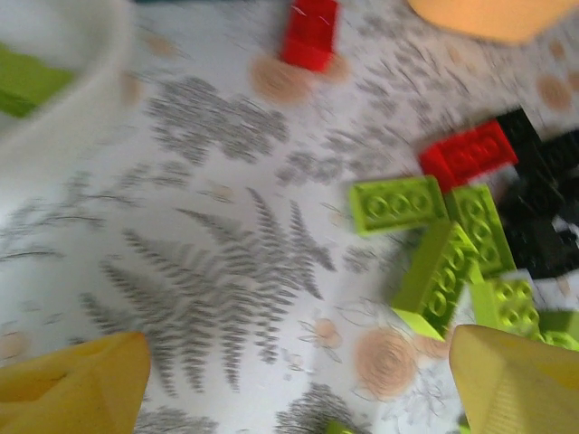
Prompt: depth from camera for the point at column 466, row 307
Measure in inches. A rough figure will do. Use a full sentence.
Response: The camera sees the point at column 466, row 307 at a depth of 9 inches.

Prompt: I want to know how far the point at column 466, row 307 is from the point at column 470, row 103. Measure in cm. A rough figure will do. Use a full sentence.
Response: The distance from the point at column 466, row 307 to the point at column 470, row 103 is 17 centimetres.

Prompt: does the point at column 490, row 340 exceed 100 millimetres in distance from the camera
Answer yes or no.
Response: No.

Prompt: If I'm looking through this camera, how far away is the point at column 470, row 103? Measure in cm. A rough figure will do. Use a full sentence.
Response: From the lens, the point at column 470, row 103 is about 29 centimetres away.

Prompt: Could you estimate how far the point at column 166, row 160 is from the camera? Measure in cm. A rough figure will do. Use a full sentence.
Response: Along the camera's viewing axis, the point at column 166, row 160 is 20 centimetres out.

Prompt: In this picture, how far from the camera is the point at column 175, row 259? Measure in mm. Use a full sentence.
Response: The point at column 175, row 259 appears at a camera distance of 192 millimetres.

